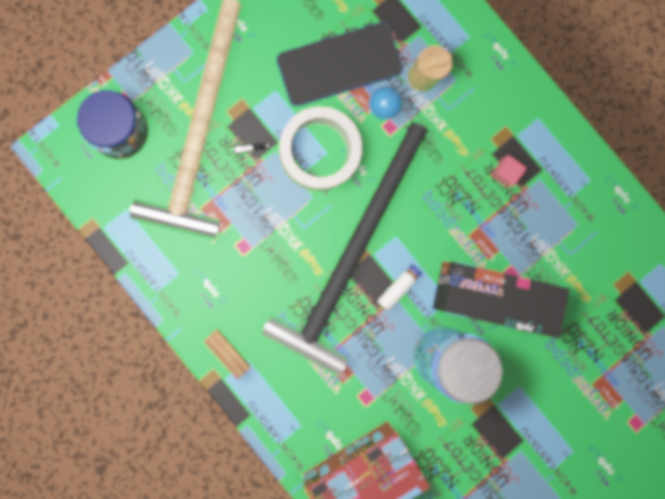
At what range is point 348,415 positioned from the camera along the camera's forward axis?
95.8cm

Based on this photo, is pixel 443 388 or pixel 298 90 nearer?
pixel 443 388

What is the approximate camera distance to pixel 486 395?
0.84m

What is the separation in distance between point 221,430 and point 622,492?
2.748ft

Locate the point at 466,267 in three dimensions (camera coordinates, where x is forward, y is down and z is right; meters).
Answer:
(0.904, 0.021, 0.159)

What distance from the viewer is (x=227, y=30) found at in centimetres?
92.9

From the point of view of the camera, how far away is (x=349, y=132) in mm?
917

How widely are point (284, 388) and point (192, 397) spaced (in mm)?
672

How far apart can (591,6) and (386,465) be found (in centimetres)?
122.0

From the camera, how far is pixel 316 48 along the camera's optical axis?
95.5 centimetres

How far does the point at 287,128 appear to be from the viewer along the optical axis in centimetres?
91.0

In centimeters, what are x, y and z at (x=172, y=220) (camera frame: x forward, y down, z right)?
(91.6, -3.7, -19.9)

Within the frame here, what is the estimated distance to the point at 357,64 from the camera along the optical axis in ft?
3.15

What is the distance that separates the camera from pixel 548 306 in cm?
91.2

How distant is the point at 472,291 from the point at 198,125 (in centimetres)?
39.3

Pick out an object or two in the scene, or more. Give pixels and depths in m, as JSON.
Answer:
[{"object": "ball", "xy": [386, 103], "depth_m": 0.928}, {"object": "cylinder", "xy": [430, 68], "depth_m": 0.903}, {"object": "jar", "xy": [112, 125], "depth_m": 0.844}]
